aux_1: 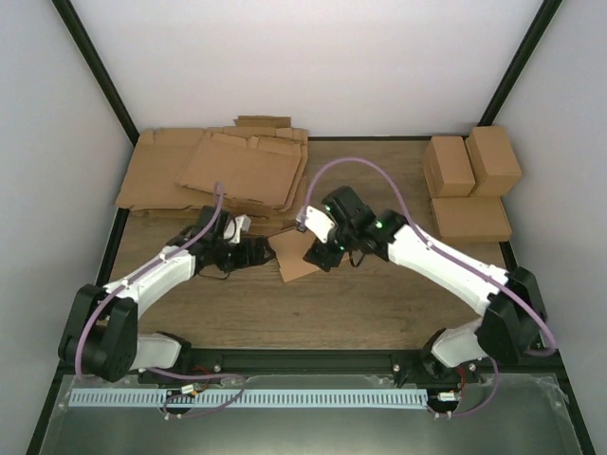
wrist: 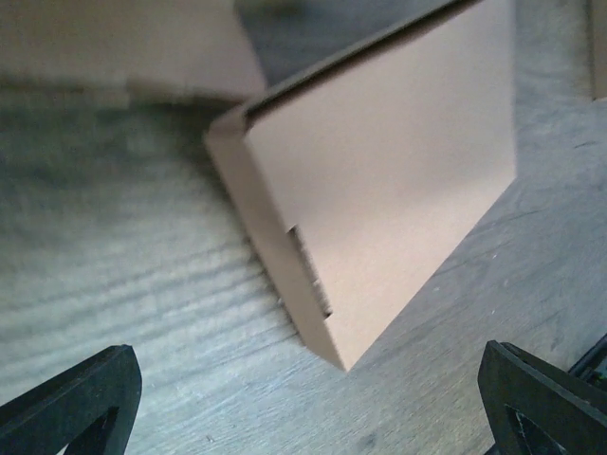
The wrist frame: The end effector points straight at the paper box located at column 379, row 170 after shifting 3.2 centimeters to the right and 2.5 centimeters up.
